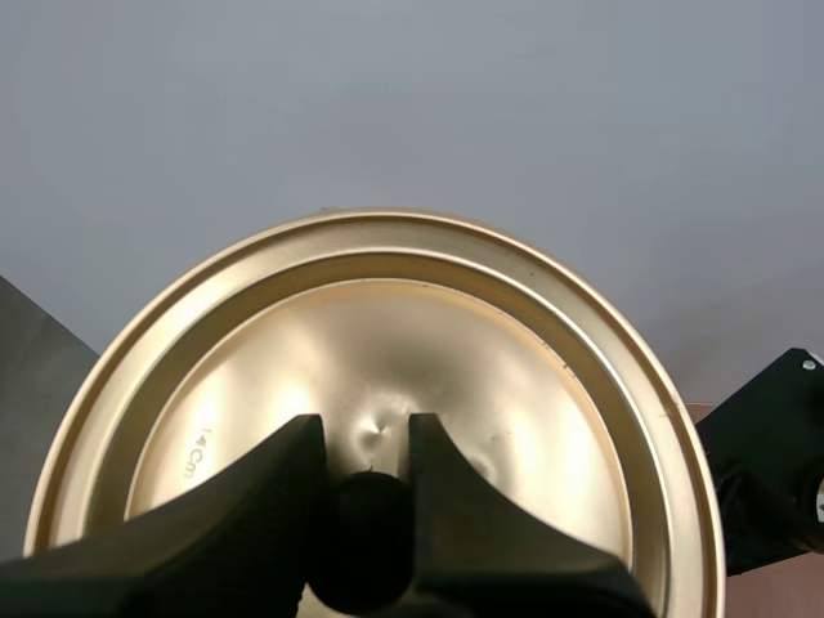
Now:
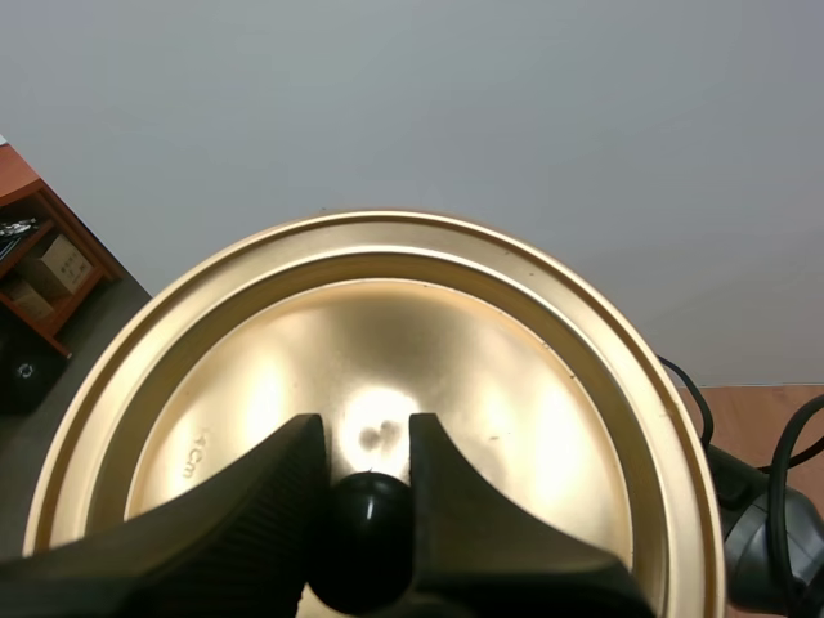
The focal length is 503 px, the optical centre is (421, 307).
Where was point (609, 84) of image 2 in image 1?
[613, 81]
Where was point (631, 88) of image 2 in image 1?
[638, 89]
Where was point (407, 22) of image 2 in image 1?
out of view
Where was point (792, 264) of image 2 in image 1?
[767, 296]
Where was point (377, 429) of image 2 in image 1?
moved
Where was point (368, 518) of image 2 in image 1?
moved
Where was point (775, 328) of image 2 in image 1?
[734, 355]
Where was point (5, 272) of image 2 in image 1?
out of view
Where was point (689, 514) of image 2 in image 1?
moved
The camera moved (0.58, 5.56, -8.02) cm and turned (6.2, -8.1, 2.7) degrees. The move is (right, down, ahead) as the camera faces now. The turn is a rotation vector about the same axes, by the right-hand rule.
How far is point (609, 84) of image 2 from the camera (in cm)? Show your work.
Match in image 1: (613, 81)
Lens distortion: small
With the camera's turn undone = (613, 81) rotated by (-6.2, 8.1, -2.7) degrees = (679, 121)
Disparity in x = 679 - 609 = 70 px
Pixels from centre = 679 - 421 = 258 px
Depth = (focal length × move right - pixels from centre × move ahead) / disparity = (503 × 0.58 - 258 × (-8.02)) / 70 = (291.74 - (-2069.16)) / 70 = 2360.9 / 70 = 33.7 cm
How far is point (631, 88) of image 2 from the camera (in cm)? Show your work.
Match in image 1: (638, 89)
Lens distortion: small
With the camera's turn undone = (638, 89) rotated by (-6.2, 8.1, -2.7) degrees = (707, 126)
Disparity in x = 707 - 631 = 76 px
Pixels from centre = 707 - 421 = 286 px
Depth = (focal length × move right - pixels from centre × move ahead) / disparity = (503 × 0.58 - 286 × (-8.02)) / 76 = (291.74 - (-2293.72)) / 76 = 2585.46 / 76 = 34.0 cm
